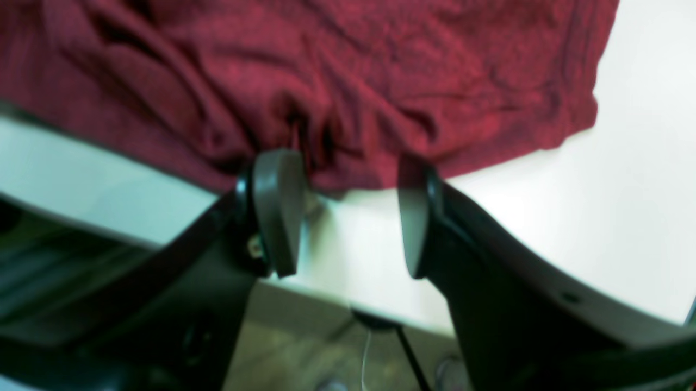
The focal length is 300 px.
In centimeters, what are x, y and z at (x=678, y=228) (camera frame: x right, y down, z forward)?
(18.9, 1.9, 16.8)

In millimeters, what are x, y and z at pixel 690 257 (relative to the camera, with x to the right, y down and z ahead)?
(202, 36, 172)

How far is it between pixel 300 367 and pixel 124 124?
103.6cm

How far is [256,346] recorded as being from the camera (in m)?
0.943

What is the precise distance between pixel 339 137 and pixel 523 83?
0.312 ft

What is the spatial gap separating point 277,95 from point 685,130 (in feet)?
0.700

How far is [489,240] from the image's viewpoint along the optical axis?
6.8 centimetres

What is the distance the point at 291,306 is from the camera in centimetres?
93.8

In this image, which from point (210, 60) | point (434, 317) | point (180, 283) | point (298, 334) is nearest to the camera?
point (180, 283)

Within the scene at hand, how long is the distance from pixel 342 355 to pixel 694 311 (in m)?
0.956

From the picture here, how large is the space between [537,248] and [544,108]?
74mm

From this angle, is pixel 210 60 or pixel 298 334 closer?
pixel 210 60

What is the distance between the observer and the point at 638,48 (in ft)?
0.485

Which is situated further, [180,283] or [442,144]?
[442,144]

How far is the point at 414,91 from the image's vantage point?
13.1cm

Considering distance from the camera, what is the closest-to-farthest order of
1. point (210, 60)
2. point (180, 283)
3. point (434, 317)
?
point (180, 283) → point (210, 60) → point (434, 317)

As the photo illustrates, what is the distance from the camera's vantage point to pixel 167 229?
14.4 centimetres

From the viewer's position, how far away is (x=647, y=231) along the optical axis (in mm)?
167

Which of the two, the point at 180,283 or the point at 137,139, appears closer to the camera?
the point at 180,283

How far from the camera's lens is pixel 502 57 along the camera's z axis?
14.0 cm

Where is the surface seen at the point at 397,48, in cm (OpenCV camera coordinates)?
(2.1, -6.4, 12.9)

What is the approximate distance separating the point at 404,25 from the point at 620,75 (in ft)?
0.386

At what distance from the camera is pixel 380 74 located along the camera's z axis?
0.130 meters
